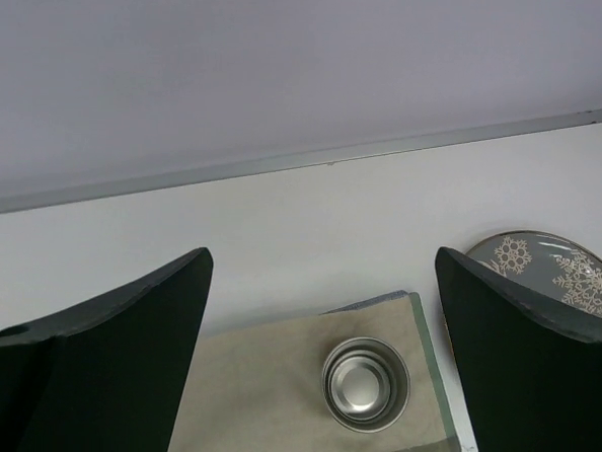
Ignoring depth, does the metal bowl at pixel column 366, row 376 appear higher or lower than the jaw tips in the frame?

lower

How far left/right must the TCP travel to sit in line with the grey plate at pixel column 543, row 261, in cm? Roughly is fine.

25 to the right

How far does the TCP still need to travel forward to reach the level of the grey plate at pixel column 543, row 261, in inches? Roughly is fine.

7

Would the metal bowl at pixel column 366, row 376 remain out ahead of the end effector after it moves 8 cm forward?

no

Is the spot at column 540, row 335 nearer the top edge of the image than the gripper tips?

no

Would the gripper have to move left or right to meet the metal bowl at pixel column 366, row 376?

right

